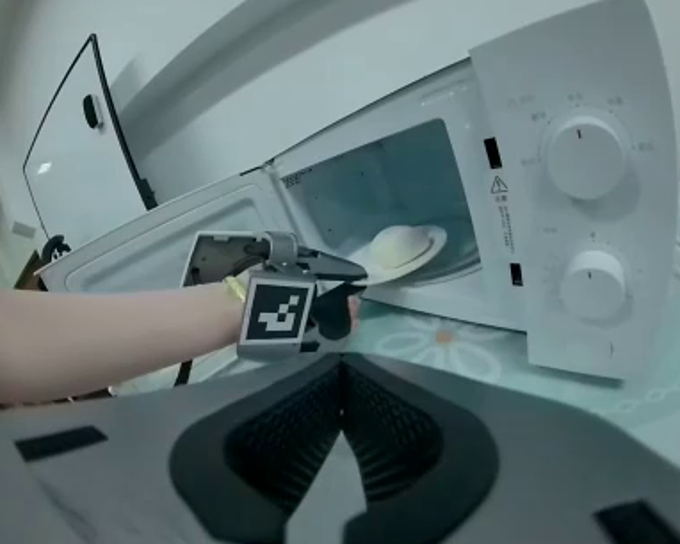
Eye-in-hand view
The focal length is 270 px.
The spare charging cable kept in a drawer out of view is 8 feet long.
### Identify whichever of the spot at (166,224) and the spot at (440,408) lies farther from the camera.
The spot at (166,224).

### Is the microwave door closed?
No, it's open.

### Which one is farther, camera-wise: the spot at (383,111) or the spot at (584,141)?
The spot at (383,111).

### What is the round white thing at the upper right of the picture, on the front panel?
It's a control knob on the microwave.

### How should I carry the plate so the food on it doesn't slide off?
Keep it level and move slowly.

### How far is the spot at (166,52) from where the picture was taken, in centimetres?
About 59.7 centimeters.

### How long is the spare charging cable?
8 feet.

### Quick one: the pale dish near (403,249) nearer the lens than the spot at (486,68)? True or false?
False.

